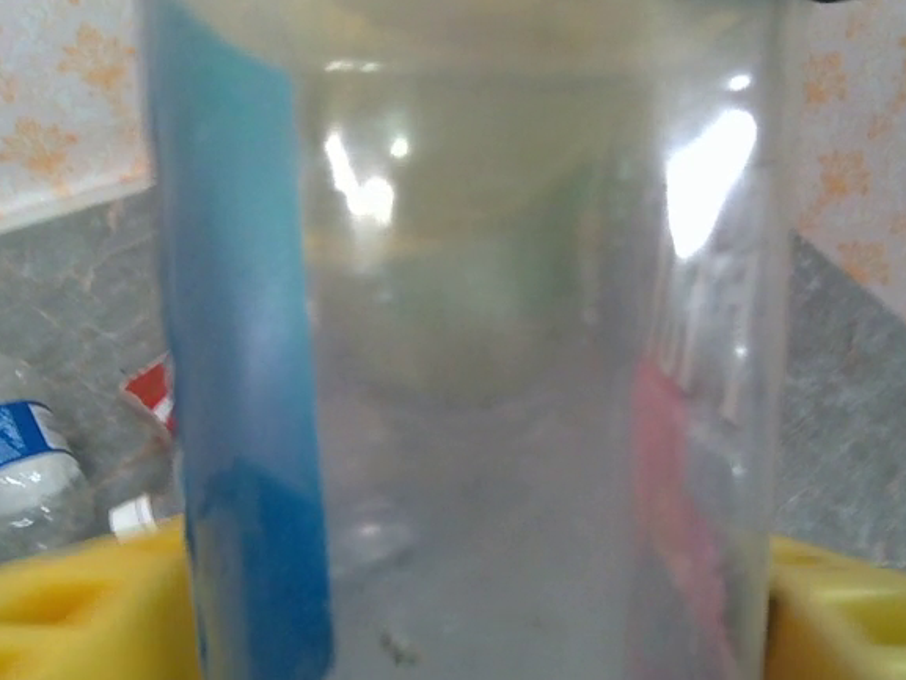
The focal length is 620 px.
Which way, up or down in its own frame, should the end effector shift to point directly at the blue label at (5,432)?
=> Down.
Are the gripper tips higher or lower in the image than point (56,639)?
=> Higher.
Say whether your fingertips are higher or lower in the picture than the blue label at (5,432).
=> Lower.
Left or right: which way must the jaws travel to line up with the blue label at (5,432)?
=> Left.
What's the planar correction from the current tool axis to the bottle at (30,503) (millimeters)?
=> Left 242 mm / down 161 mm.
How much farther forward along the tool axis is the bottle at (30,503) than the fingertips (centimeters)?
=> 19.0 cm.
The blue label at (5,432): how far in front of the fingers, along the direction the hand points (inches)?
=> 8.5 in.
